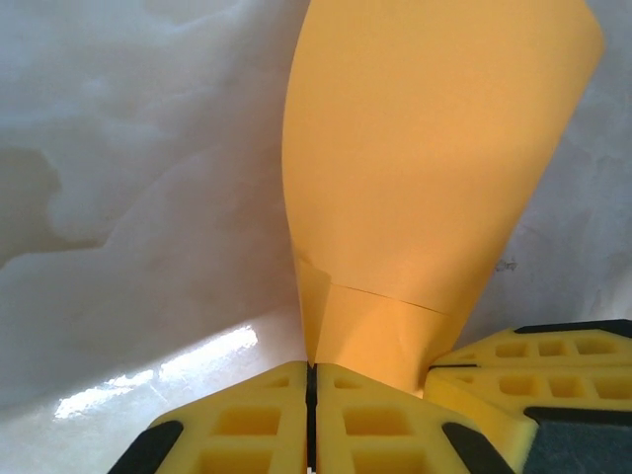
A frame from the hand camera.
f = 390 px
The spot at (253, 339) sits 11.4 cm from the camera.
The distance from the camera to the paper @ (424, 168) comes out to 12.1 cm.
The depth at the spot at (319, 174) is 10.8 cm.
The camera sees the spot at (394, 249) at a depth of 12.2 cm.
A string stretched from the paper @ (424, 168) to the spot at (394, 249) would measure 2.7 cm.
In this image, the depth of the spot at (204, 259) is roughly 10.3 cm.
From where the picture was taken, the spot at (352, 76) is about 10.5 cm away.
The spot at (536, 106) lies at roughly 13.7 cm from the camera.
